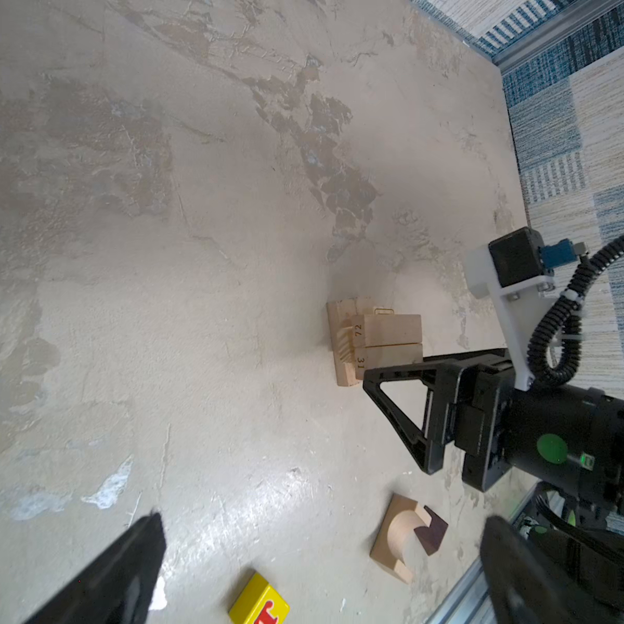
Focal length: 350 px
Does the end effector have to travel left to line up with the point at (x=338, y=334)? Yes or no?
No

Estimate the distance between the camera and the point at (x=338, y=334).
Roughly 31.9 centimetres

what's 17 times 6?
It's 102

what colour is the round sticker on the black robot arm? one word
Green

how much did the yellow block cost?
Can't tell its price from a photo.

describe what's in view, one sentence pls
A black robot gripper is next to a small stack of wooden blocks on a worn beige surface, with a yellow block, an arched wooden piece and a small dark piece nearby and a blue and white patterned textile at the edge.

